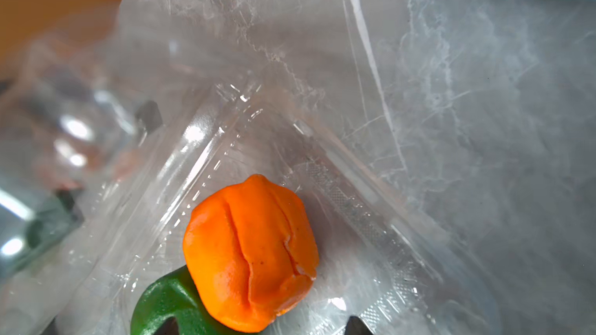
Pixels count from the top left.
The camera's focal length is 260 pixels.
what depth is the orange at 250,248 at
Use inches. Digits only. 4.9
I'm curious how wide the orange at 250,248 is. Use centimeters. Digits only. 6.5
